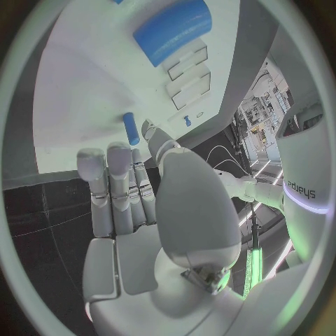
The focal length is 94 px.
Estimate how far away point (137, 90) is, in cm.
10.9
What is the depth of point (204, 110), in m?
0.233
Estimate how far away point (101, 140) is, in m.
0.151
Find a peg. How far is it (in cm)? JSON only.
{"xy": [131, 127], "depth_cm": 12.2}
